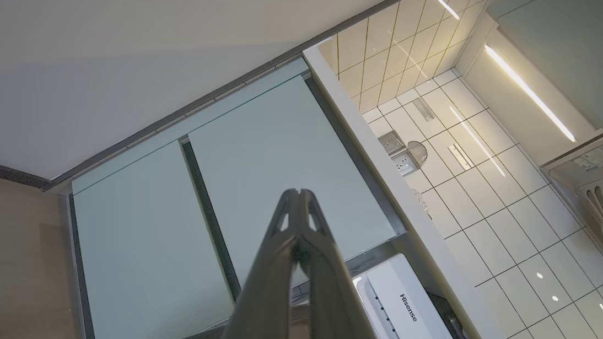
**How far is the white panel at column 409, row 308 from where the picture was taken (millimetres)?**
539 millimeters.

**Work out which of pixel column 329, row 151 and pixel column 382, row 299 is closer to the camera.**
Pixel column 382, row 299.

**Give me the range from the camera to pixel column 587, row 199. In millimetres, please.**
733 millimeters.

**So how far away from us is pixel column 15, row 281 in this picture (millimetres)?**
607 millimeters.

